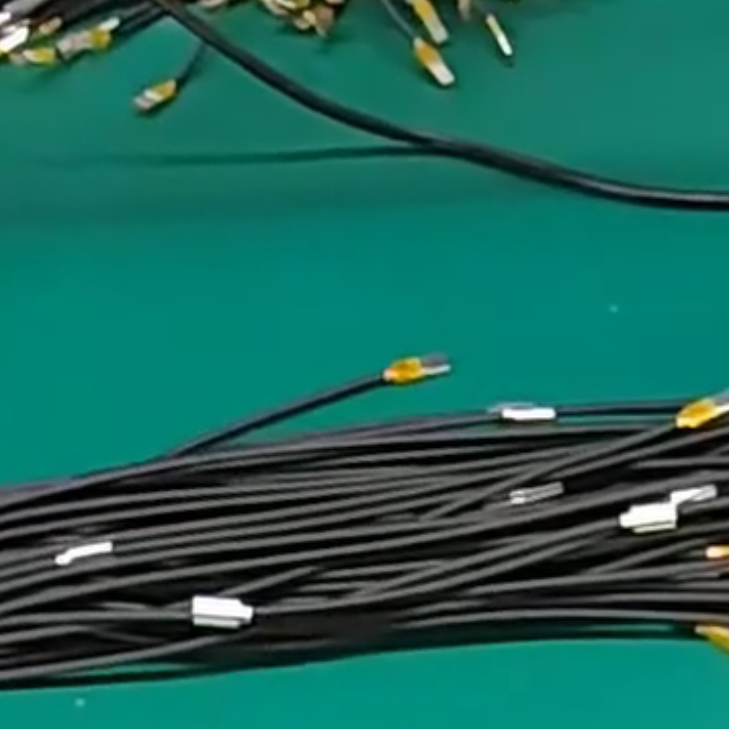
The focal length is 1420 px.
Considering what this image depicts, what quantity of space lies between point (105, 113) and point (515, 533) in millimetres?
345

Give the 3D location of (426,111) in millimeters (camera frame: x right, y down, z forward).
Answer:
(28, -111, 632)

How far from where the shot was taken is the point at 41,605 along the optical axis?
430 millimetres

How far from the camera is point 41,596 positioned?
431 mm

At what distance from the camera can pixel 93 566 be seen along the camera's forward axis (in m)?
0.428

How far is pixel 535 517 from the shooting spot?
421 mm

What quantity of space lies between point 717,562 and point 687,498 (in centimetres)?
2.5

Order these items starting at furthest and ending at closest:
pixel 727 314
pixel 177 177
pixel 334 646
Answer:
1. pixel 177 177
2. pixel 727 314
3. pixel 334 646

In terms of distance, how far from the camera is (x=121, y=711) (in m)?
0.471

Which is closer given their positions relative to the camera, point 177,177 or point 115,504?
point 115,504

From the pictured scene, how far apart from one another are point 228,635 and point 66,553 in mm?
54

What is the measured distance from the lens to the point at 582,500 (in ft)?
1.388

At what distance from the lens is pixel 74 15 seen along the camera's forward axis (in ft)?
2.334

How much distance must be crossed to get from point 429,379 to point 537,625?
117 millimetres

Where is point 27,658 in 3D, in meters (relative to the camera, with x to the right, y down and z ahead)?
(-0.102, 0.089, 0.433)

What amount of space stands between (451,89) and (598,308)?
0.523ft

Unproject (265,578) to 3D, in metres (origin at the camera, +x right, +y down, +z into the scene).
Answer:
(-0.029, 0.064, 0.422)

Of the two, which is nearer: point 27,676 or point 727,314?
point 27,676

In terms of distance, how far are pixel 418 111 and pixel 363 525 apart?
0.848ft

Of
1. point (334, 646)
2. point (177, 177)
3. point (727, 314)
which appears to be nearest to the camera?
point (334, 646)

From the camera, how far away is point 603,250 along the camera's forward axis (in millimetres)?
557

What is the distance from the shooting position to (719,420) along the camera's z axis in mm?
443
